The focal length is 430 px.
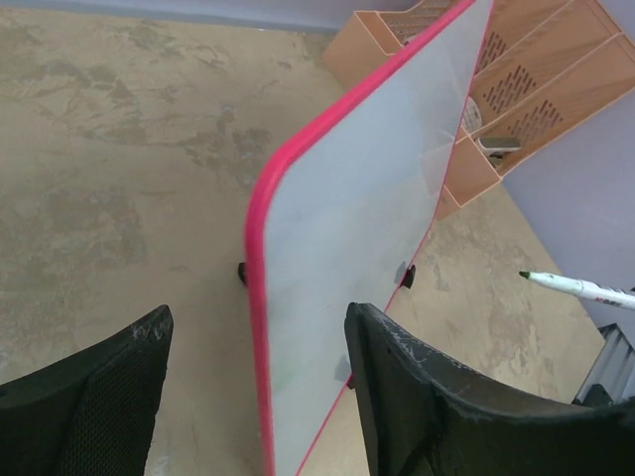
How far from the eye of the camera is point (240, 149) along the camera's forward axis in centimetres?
49.4

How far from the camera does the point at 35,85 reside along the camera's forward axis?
0.380 m

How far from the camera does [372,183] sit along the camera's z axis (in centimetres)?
24.8

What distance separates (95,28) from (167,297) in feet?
1.043

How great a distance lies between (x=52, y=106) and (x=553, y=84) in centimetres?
77.8

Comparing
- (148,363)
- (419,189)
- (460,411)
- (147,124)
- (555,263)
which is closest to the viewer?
(460,411)

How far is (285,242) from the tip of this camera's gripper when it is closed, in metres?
0.028

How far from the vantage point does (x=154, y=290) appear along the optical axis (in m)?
0.360

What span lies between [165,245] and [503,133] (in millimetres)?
701

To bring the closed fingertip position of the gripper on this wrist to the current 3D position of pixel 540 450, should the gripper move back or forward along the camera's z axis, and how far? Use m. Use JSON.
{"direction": "back", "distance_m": 0.099}

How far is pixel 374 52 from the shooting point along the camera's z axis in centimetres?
63.2

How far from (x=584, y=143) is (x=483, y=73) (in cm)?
21.9

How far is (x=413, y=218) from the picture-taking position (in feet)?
1.444

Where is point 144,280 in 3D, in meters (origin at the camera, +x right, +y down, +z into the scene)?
(-0.150, 0.037, 0.359)

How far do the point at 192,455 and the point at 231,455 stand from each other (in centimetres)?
3.2

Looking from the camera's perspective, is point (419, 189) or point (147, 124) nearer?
point (419, 189)

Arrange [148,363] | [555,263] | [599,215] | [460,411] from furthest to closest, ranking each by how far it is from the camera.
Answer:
[555,263]
[599,215]
[148,363]
[460,411]

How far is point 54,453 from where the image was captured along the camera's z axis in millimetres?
66

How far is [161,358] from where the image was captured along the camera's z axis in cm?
12.3

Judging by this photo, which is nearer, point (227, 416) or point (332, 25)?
point (227, 416)

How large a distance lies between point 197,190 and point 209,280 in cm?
9.9

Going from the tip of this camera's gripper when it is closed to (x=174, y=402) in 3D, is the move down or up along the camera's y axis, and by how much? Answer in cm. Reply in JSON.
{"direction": "down", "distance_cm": 10.4}

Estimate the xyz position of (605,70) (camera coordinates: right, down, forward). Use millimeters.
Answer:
(469, -273, 723)

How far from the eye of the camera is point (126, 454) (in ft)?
0.318

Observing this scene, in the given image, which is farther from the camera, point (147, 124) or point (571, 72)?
point (571, 72)

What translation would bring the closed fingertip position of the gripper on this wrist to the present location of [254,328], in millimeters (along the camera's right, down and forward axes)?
(-8, 10, 25)

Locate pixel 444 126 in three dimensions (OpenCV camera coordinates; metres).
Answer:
(0.119, -0.106, 0.413)
